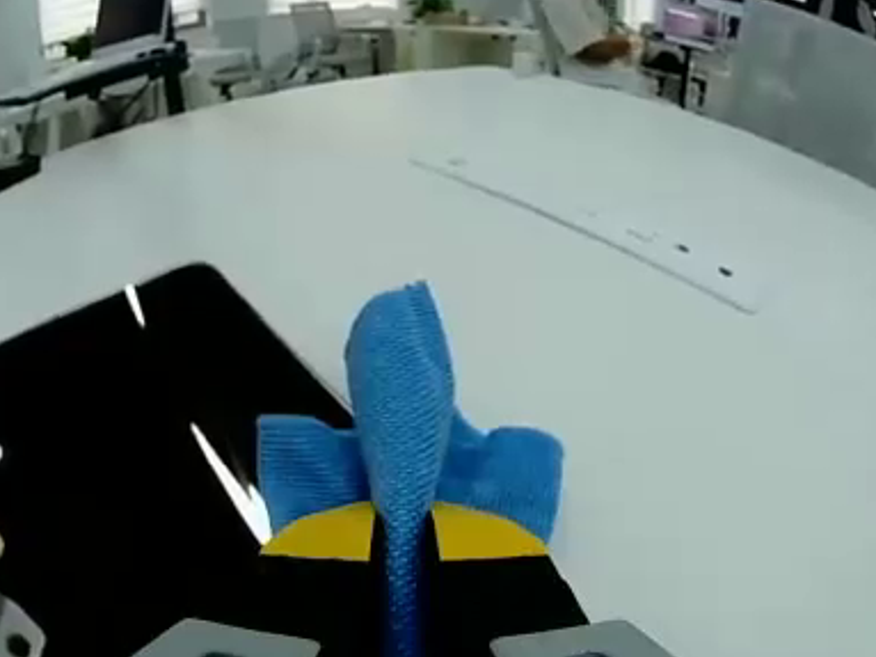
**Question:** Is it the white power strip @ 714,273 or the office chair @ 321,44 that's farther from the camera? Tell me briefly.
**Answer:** That would be the office chair.

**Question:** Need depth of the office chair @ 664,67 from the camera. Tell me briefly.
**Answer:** It's about 364.9cm away.

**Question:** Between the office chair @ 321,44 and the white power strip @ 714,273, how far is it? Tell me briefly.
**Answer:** Somewhere around 411.4cm.

